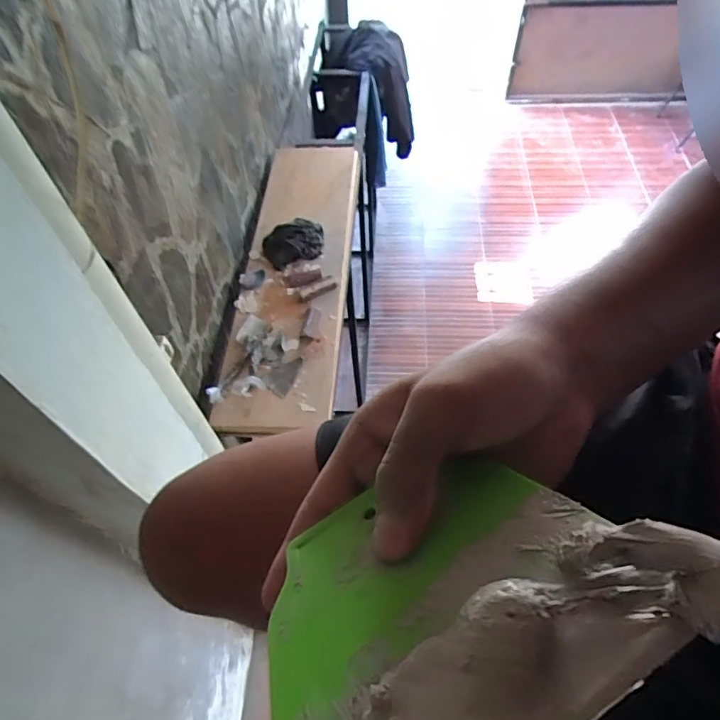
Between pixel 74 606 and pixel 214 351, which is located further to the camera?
pixel 214 351

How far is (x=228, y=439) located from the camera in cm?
129.3

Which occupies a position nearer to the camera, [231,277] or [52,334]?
[52,334]

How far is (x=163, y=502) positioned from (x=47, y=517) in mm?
614

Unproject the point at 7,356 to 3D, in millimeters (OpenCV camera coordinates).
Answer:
(-341, -4, 488)

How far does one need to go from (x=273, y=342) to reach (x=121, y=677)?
82.5 cm

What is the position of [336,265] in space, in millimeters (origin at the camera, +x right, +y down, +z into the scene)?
(-70, -286, 1525)

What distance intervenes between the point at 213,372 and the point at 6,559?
2.446 feet

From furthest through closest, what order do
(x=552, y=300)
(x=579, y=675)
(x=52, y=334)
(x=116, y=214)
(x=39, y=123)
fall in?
1. (x=116, y=214)
2. (x=39, y=123)
3. (x=52, y=334)
4. (x=552, y=300)
5. (x=579, y=675)

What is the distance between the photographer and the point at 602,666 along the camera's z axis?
125mm

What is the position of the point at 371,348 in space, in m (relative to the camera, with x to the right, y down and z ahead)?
(0.064, -0.064, 2.921)

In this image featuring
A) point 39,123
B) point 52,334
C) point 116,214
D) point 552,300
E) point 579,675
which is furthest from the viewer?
point 116,214

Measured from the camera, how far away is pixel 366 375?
2.837m

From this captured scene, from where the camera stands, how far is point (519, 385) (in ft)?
0.612

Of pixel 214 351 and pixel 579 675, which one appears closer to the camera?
pixel 579 675

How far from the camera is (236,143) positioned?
60.49 inches

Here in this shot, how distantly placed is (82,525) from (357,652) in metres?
0.898

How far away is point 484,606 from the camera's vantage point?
0.433ft

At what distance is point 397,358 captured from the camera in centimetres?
293.0

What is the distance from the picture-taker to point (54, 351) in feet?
1.842

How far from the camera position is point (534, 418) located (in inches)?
7.59

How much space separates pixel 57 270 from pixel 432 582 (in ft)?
1.850

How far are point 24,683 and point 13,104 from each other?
0.838m
